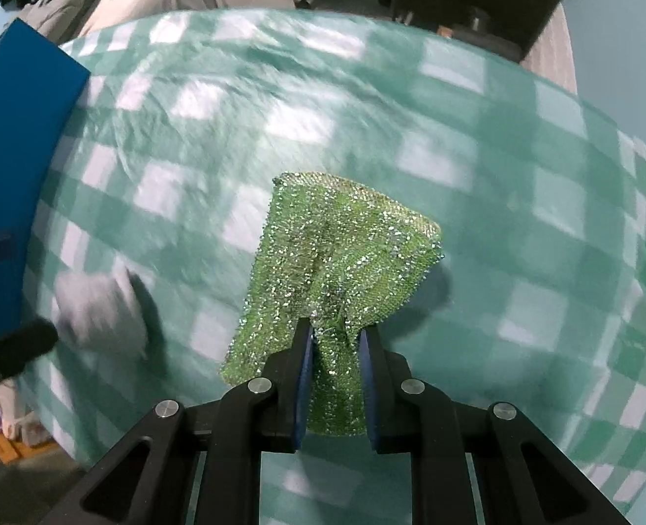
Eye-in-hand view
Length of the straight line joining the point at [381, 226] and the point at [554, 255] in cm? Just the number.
9.0
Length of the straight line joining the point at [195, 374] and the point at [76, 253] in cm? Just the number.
12.5
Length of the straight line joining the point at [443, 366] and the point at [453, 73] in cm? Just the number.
14.9
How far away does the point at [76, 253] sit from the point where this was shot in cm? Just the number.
16.0
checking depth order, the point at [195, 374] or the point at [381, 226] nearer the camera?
point at [381, 226]
